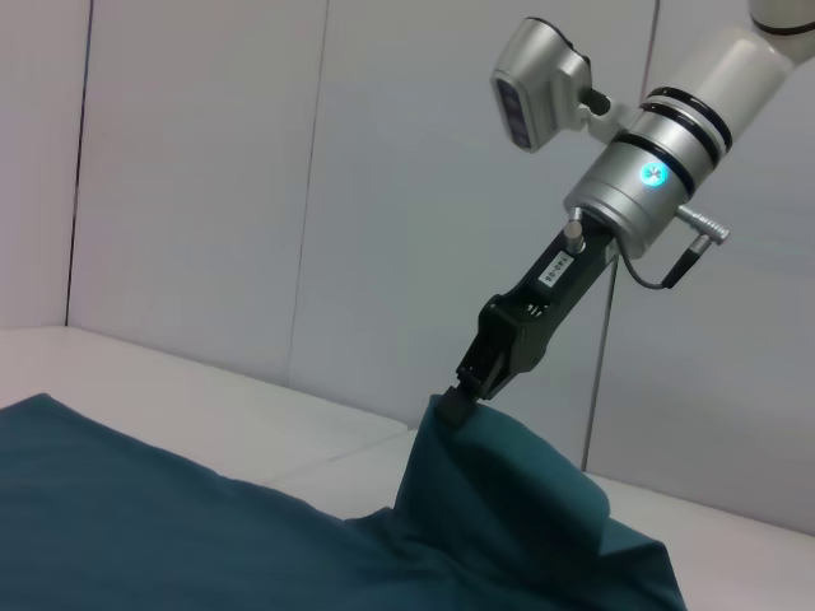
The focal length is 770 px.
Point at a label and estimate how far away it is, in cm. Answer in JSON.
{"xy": [562, 261], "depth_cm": 46.8}
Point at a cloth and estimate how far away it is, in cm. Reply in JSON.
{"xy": [115, 522], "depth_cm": 52.9}
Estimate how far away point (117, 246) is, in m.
1.102
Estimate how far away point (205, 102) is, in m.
1.020
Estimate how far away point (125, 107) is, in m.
1.078
